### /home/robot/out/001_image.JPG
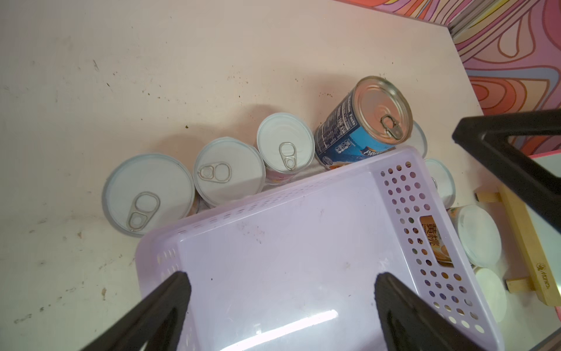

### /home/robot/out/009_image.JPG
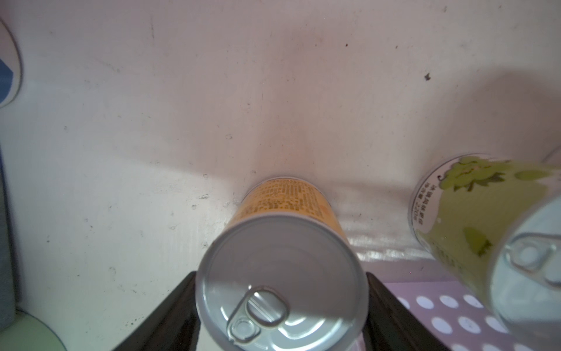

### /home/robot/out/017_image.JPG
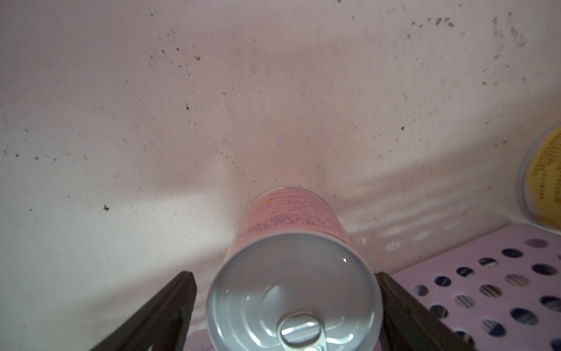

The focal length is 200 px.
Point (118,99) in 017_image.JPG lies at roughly thirteen centimetres from the camera.
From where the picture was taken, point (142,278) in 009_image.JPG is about seventeen centimetres away.
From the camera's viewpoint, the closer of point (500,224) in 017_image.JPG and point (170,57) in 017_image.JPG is point (170,57) in 017_image.JPG.
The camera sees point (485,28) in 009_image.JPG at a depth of eleven centimetres.
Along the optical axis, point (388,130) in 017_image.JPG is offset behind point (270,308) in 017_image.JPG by four centimetres.
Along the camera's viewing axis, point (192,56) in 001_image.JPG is thirty centimetres out.
